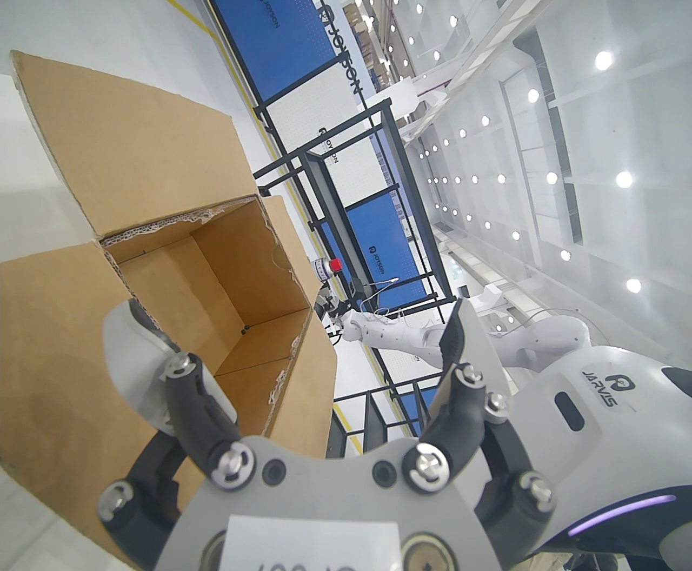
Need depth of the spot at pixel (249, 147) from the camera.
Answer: Its depth is about 2.44 meters.
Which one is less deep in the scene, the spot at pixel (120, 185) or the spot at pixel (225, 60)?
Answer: The spot at pixel (120, 185) is nearer.
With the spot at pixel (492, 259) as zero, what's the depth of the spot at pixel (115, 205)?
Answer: About -5.51 meters.
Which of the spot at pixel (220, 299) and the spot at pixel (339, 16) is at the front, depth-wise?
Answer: The spot at pixel (220, 299), it seems.
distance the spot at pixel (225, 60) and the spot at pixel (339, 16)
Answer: Around 1.29 meters.
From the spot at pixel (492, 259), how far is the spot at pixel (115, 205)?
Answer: My estimate is 6.70 meters.
